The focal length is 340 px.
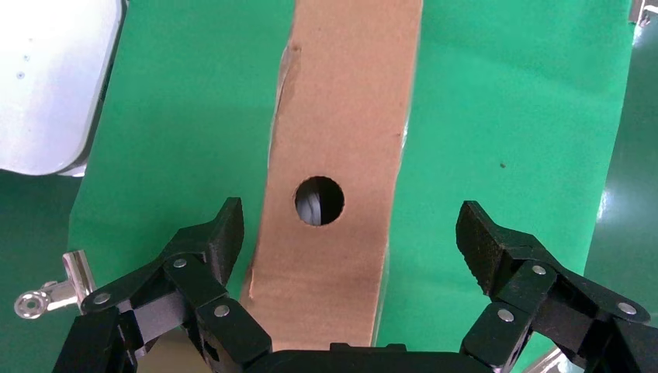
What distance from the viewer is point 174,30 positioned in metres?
0.351

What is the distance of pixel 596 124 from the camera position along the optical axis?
15.64 inches

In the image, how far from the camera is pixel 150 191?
0.349 m

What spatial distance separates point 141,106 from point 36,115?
119 mm

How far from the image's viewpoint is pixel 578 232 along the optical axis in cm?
39.4

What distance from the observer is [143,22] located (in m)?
0.350

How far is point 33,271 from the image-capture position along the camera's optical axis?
0.371 m

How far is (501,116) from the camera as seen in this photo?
0.384 m

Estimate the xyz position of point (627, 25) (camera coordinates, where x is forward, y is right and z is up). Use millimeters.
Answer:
(405, 357, 199)

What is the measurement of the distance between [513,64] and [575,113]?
3.72 inches

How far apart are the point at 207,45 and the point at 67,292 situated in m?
0.283

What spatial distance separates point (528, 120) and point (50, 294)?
53.4cm

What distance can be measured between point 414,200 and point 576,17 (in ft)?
0.973

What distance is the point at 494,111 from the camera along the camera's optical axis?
38.4 cm

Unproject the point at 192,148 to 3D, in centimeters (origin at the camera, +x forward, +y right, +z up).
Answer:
(35.3, -14.5, 4.3)

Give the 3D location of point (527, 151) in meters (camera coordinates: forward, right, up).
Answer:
(0.386, 0.225, 0.045)

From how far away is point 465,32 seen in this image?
1.272ft

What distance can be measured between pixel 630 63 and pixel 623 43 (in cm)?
3.9
